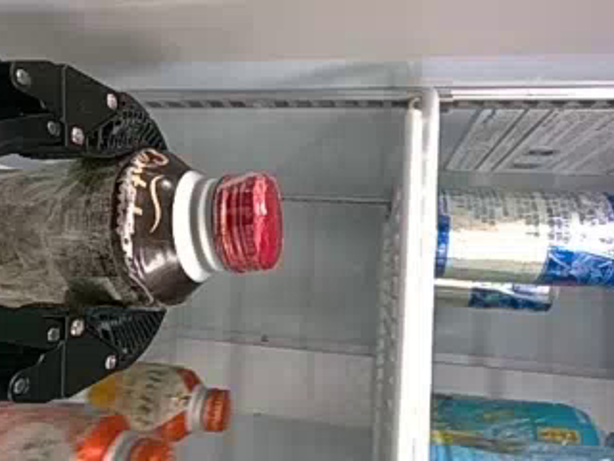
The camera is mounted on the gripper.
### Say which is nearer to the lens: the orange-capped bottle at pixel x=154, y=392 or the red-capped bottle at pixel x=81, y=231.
The red-capped bottle.

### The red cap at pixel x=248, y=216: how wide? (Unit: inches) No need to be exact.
1in.

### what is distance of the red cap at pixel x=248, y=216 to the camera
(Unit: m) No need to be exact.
0.13m.

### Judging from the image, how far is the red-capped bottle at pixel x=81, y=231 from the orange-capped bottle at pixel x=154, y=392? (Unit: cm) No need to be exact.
29cm.

